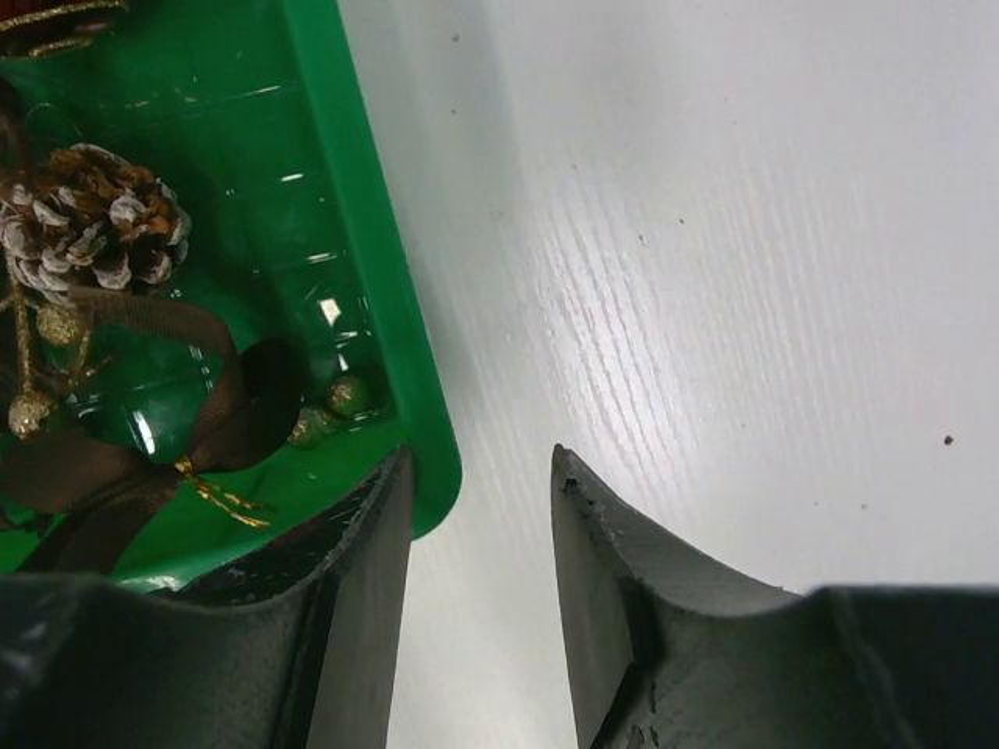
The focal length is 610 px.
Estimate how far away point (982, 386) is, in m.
0.23
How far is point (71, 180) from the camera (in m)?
0.16
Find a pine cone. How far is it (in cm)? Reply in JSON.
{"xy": [91, 219], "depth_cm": 15.1}
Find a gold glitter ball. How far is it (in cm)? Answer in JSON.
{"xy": [60, 326], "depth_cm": 18.3}
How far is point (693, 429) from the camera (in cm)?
22.0
